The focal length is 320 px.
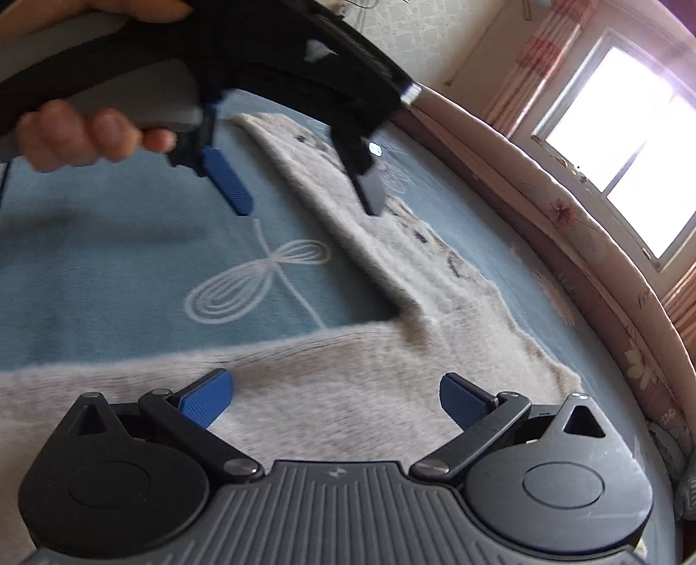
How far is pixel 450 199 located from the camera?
61.9cm

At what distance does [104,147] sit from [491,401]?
6.92 inches

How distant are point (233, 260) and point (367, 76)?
0.15 meters

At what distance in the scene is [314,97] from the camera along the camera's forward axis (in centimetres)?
11.4

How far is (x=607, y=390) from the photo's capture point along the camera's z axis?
1.438 ft

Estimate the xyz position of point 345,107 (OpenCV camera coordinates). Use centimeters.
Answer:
(0.4, -7.6, 11.2)

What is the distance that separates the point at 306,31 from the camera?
90 millimetres

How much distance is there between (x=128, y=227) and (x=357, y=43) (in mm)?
181

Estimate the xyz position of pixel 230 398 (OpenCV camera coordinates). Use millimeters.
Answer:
(-47, 44, 134)

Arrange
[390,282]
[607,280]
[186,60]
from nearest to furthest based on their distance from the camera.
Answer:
1. [186,60]
2. [390,282]
3. [607,280]

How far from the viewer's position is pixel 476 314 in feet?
0.98

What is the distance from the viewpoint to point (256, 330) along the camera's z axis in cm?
18.6

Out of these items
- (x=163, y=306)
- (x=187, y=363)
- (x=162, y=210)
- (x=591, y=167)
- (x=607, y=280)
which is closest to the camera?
(x=187, y=363)

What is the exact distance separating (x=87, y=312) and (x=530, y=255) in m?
0.83

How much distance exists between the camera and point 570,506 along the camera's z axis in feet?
0.12

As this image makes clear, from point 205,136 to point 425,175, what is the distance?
575mm

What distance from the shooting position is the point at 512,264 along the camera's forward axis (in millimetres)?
551

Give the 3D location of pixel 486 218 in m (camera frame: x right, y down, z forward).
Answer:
(0.349, -0.186, 0.684)

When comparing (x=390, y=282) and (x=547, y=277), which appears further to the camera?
(x=547, y=277)

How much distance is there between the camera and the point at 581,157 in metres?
1.77

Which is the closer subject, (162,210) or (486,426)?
(486,426)

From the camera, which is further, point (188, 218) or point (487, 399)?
point (188, 218)

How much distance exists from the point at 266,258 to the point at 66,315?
0.468 feet
